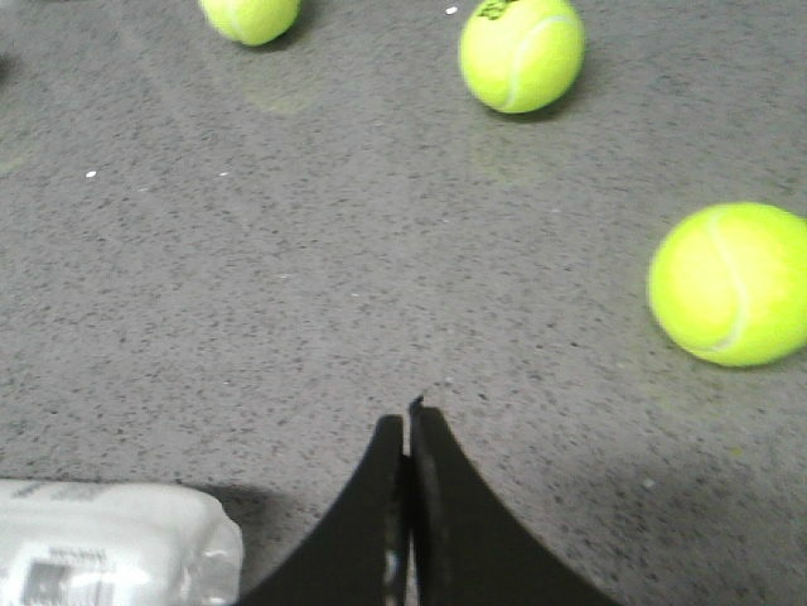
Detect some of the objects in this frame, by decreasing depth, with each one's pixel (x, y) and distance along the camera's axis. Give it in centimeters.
1. yellow tennis ball: [516, 56], 32.8 cm
2. yellow tennis ball: [728, 284], 23.4 cm
3. white plastic object: [62, 543], 20.7 cm

